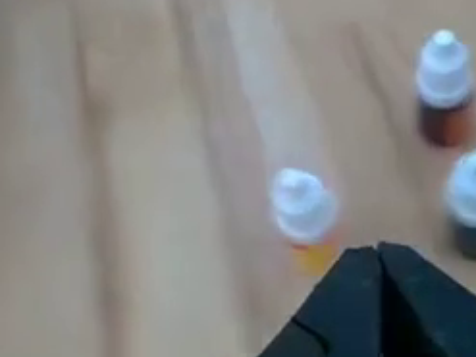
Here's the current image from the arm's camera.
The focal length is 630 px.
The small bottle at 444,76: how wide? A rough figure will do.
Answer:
The small bottle at 444,76: about 2 centimetres.
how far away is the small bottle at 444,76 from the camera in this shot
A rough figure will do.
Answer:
I'd say 20 centimetres.
